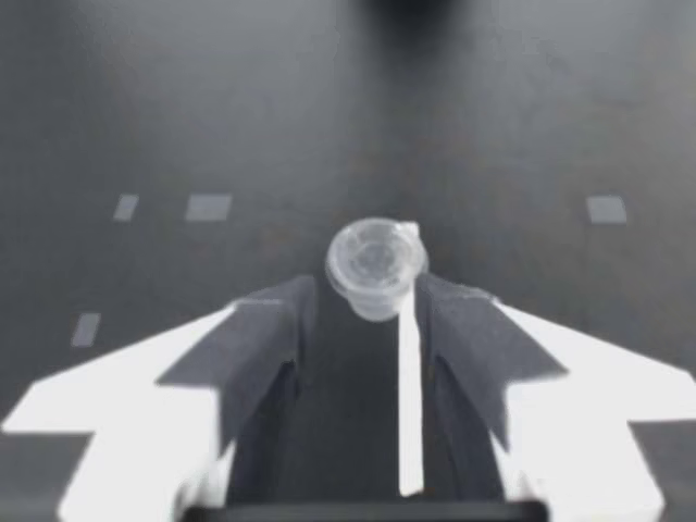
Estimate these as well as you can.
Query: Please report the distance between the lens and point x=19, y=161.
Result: 41.6 cm
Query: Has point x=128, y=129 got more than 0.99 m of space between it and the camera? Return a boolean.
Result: false
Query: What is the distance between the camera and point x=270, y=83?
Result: 45.5 cm
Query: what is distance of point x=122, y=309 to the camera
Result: 34.3 cm
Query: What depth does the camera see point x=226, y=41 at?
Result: 48.7 cm
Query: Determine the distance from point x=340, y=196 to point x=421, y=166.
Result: 5.1 cm
